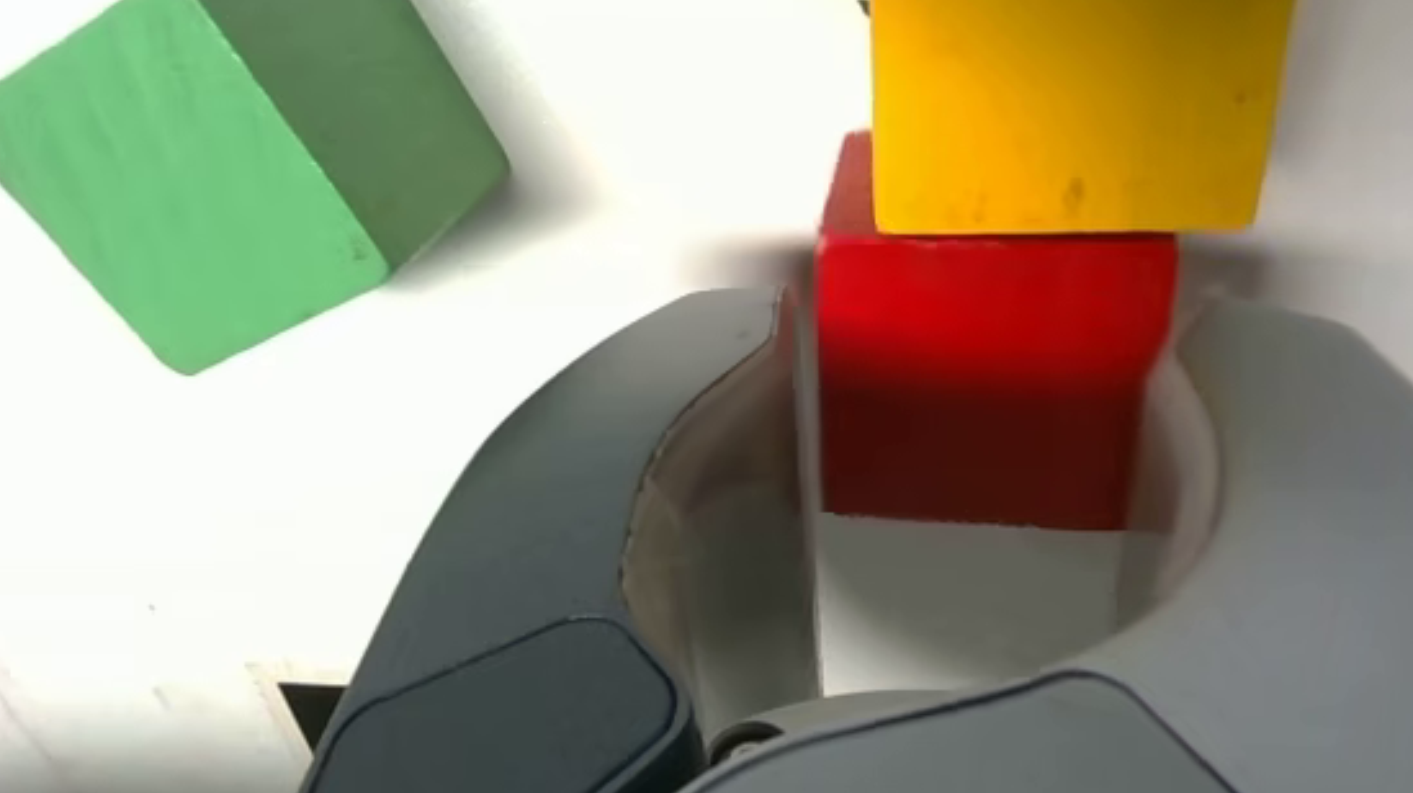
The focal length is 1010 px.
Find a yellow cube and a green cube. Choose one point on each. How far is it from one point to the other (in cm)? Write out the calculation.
Yellow cube: pixel (1089, 16), depth ≈ 9.6 cm
Green cube: pixel (225, 145), depth ≈ 11.4 cm
Difference across the image ≈ 9.4 cm
Depth difference = 11.4 − 9.6 = 1.8 cm
Total distance = √(difference across the image² + depth difference²) = √(9.4² + 1.8²) = 9.6 cm
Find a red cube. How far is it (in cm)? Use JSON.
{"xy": [994, 377], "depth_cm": 11.3}
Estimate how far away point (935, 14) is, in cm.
9.8
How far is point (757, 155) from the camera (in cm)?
14.9
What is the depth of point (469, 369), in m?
0.176
